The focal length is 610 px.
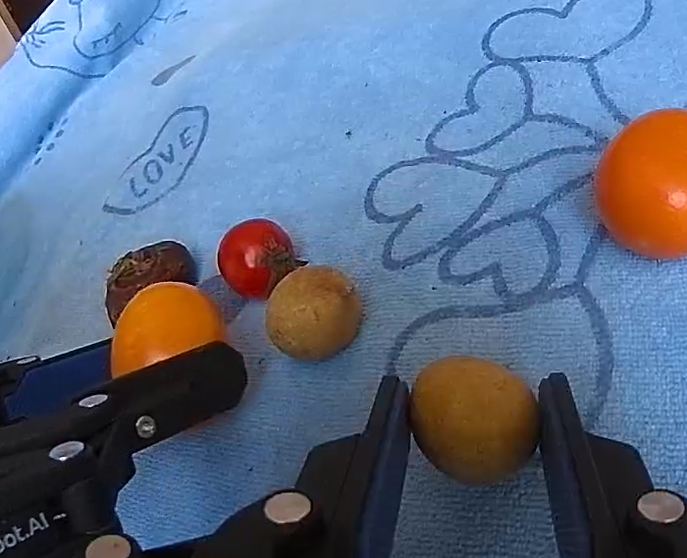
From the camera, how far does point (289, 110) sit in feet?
0.94

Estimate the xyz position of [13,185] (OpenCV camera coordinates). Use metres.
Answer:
(-0.260, -0.066, 0.416)

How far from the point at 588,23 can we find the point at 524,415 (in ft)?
0.60

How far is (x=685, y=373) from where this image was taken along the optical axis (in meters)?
0.12

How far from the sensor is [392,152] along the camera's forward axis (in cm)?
22.7

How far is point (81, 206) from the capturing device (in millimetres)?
330

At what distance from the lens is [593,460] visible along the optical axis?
8.5 centimetres

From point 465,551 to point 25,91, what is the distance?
1.575 feet

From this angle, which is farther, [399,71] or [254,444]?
[399,71]

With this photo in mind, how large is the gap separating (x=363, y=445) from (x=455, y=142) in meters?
0.14

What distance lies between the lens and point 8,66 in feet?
1.51

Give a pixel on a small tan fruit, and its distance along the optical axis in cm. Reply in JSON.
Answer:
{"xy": [477, 418], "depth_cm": 11.2}

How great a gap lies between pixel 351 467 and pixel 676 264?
0.10 meters

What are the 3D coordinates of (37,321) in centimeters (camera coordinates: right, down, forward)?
(-15.5, 2.3, 27.5)

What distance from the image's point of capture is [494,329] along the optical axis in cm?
15.6

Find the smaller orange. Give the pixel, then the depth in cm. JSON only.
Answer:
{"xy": [666, 183], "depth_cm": 12.8}

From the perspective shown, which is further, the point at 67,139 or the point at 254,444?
the point at 67,139

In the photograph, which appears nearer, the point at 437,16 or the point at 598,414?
the point at 598,414

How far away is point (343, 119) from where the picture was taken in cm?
25.8
